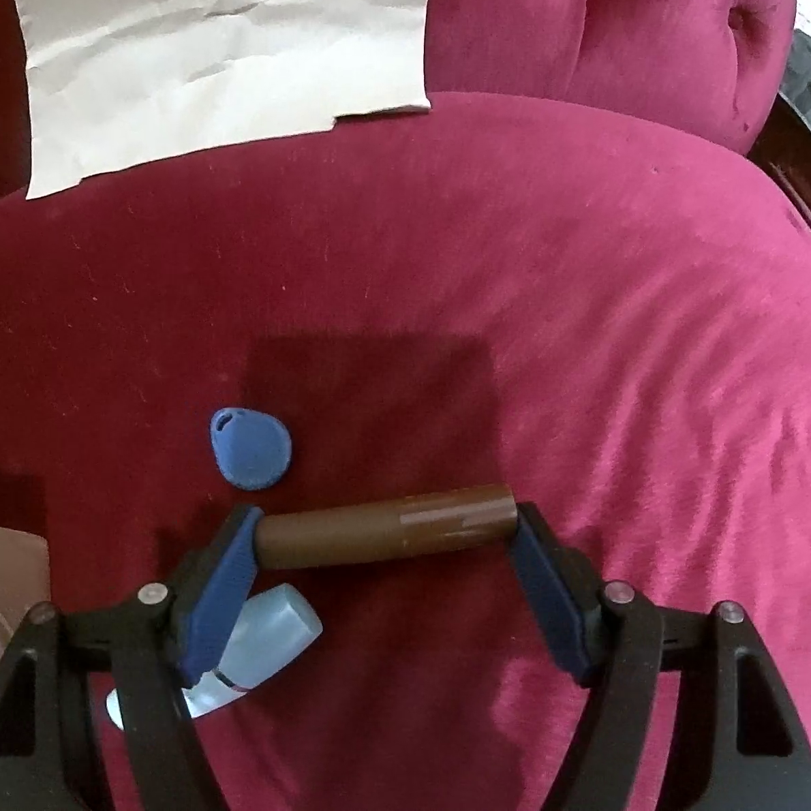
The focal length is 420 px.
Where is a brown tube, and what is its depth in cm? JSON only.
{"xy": [472, 516], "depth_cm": 10.8}
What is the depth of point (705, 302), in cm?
17.2
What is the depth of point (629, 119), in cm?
24.8
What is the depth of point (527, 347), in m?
0.159
